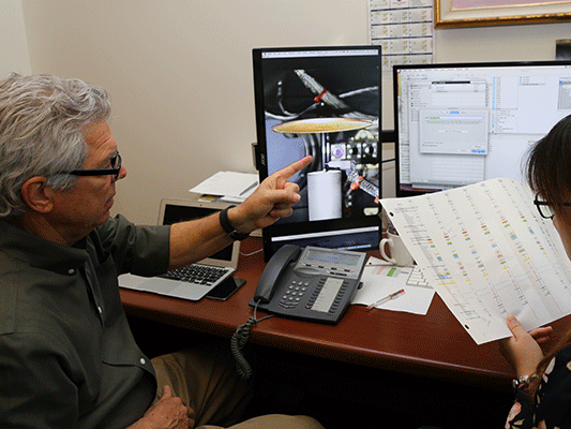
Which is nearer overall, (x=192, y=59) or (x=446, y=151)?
(x=446, y=151)

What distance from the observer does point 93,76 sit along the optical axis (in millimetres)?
2233

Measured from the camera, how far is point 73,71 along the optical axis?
7.47 ft

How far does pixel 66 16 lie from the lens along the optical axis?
2215mm

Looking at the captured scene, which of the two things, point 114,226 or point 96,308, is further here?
point 114,226

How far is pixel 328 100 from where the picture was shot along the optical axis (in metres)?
1.44

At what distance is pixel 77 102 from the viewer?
1.02 meters

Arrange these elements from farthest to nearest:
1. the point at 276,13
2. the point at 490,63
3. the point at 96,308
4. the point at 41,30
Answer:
1. the point at 41,30
2. the point at 276,13
3. the point at 490,63
4. the point at 96,308

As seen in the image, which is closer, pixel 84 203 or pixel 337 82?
pixel 84 203

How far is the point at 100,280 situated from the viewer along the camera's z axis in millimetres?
1258

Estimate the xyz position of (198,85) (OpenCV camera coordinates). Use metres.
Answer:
(-0.32, -0.48, 2.02)

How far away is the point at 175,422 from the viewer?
3.84 ft

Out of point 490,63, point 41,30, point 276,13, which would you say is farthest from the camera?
point 41,30

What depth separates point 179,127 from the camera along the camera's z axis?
6.93 ft

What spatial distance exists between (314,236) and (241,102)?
68 cm

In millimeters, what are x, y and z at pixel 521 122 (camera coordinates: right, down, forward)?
(605, -235, 1341)

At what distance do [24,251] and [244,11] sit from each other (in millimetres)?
1206

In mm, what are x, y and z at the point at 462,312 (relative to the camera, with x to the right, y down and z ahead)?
(318, 176, 945)

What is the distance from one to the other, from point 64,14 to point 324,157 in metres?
1.40

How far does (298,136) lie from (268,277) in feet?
1.32

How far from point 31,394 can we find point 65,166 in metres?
0.39

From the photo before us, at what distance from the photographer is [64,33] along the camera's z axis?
224cm

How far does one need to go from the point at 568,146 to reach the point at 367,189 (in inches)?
32.2
